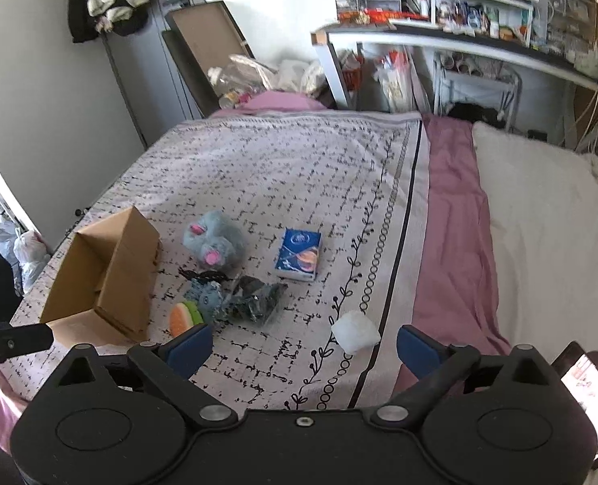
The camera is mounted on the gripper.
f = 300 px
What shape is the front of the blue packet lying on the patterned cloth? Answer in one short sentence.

It is rectangular.

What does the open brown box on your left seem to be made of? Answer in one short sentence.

It seems to be made of cardboard.

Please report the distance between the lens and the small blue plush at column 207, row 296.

36.1 cm

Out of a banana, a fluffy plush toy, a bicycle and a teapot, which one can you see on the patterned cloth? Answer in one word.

Plush

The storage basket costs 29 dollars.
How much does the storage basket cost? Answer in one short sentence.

The storage basket costs 29 dollars.

